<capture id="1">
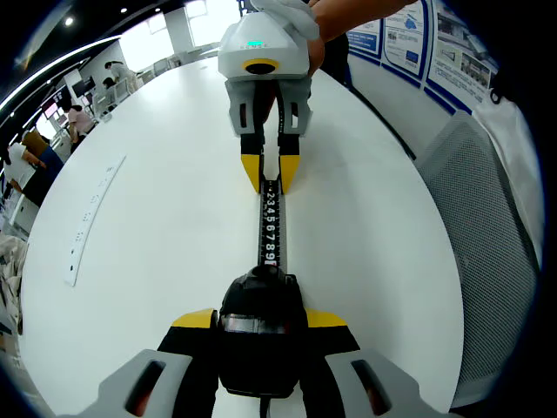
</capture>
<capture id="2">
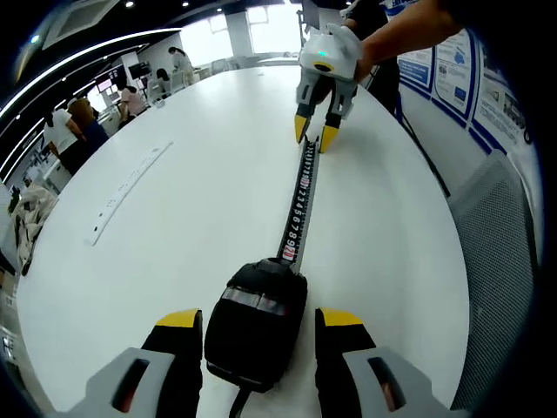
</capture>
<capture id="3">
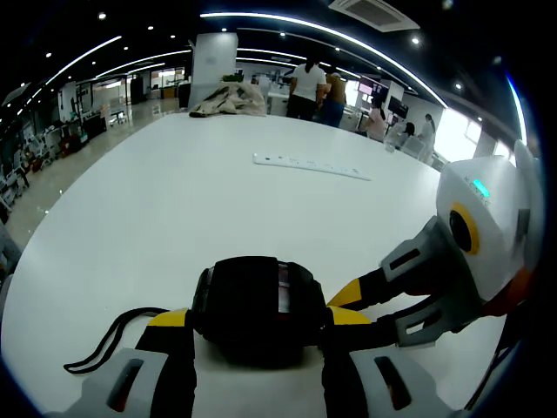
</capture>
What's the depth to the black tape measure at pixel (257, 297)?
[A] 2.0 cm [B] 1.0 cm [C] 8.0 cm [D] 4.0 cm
C

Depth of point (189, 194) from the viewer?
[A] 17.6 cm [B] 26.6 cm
B

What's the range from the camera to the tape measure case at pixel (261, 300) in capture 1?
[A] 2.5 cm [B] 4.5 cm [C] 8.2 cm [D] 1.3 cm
C

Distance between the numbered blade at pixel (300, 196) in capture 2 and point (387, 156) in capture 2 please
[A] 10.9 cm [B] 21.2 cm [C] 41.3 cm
B

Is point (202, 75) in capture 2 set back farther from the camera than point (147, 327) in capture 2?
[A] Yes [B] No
A

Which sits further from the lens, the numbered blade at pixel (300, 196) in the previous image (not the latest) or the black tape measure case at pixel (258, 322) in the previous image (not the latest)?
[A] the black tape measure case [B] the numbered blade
B

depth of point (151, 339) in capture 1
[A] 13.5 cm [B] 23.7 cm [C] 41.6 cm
A

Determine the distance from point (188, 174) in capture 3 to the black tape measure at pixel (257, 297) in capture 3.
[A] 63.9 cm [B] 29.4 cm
B

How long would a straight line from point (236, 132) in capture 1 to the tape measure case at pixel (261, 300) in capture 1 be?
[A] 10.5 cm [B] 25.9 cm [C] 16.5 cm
C

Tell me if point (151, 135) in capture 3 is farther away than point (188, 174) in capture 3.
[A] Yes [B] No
A

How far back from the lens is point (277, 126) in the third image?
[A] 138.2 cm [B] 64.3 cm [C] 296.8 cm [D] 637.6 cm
B

